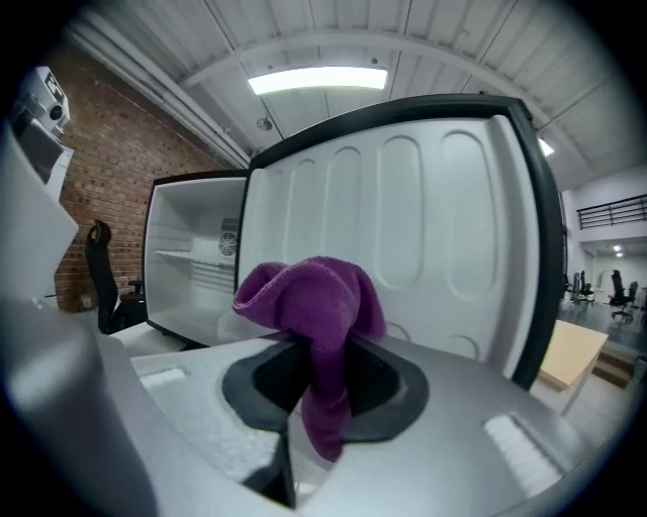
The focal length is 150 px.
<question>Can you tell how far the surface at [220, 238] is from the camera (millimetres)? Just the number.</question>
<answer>477</answer>
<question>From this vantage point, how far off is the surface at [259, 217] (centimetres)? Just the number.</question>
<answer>22.6</answer>
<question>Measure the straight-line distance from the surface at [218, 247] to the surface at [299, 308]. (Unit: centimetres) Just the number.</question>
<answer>54.0</answer>
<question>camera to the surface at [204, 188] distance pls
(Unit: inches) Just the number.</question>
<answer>12.5</answer>
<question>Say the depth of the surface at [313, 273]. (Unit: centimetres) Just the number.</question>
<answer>9.4</answer>
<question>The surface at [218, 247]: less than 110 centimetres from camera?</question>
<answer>Yes.</answer>
